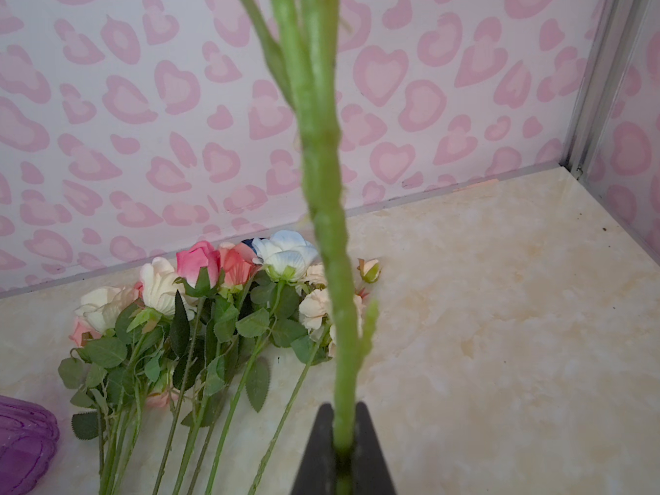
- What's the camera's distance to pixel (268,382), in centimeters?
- That's 39.7 centimeters.
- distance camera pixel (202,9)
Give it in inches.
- I'd say 14.9 inches.
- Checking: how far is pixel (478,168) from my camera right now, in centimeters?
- Depth: 54.4 centimeters.
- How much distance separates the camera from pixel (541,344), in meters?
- Its depth is about 0.349 meters.
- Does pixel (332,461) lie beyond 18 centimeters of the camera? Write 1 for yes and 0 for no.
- 0
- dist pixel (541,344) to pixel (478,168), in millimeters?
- 297 millimeters or so.
